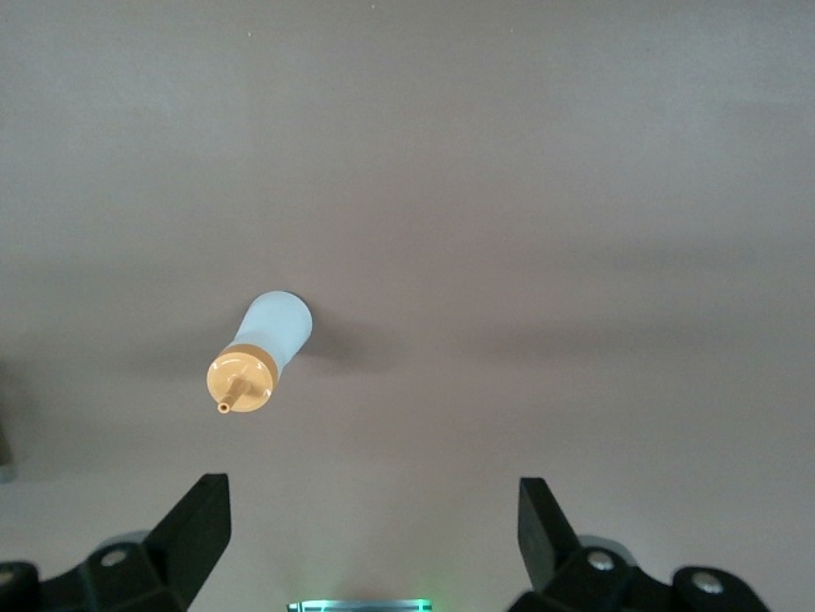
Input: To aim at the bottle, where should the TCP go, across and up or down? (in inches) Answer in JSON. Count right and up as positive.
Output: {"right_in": -4.4, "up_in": 0.3}
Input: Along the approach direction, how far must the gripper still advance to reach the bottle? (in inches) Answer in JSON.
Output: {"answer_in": 11.6}
